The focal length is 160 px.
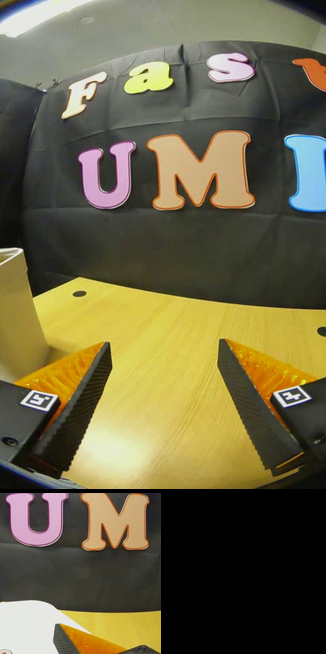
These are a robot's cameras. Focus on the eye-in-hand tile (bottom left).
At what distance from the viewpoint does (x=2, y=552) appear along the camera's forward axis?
73.1cm

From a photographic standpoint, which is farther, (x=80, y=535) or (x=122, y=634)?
(x=80, y=535)

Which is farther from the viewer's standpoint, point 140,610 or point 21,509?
point 140,610

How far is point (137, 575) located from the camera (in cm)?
80.2

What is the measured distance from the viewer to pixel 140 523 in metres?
0.706

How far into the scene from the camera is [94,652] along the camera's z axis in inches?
4.18

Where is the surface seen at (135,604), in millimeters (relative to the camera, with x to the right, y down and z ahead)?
(332, 203, 866)

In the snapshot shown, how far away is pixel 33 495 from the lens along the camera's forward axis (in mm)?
652

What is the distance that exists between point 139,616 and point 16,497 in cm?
89.2

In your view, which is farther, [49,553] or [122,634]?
[49,553]

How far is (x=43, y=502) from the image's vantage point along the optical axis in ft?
2.189

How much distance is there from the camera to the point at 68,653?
11.4cm

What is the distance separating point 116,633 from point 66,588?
371 millimetres

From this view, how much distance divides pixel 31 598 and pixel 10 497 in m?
0.618

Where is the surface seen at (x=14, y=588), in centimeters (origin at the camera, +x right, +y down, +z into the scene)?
(-34.7, 10.0, 80.5)

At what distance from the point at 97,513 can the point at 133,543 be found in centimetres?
23.8

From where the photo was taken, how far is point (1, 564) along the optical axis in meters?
0.754

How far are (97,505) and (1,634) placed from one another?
2.269ft

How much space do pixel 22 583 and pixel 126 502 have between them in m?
0.694

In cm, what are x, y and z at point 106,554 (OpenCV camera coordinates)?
(12.5, -9.6, 76.1)

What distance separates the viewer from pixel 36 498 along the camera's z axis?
658 mm
